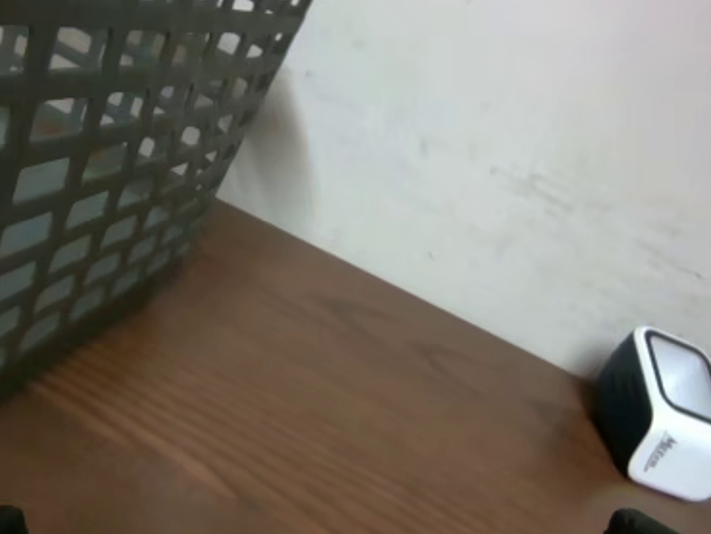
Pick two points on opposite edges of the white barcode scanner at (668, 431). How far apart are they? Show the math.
Actual size ≈ 14.2 cm
Endpoints: (632, 334), (694, 500)
Size in the image = √((694 - 632)² + (500 - 334)²) = 177 px
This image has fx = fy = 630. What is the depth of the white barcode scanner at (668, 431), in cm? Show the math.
Distance from the camera = focal length × actual size / size in the image = 630 × 14.2 / 177 = 50.5 cm
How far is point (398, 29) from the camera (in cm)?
53.5
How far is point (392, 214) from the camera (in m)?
0.607
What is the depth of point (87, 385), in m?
0.349
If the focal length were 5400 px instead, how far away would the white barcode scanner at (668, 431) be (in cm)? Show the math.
Distance from the camera = focal length × actual size / size in the image = 5400 × 14.2 / 177 = 433.2 cm
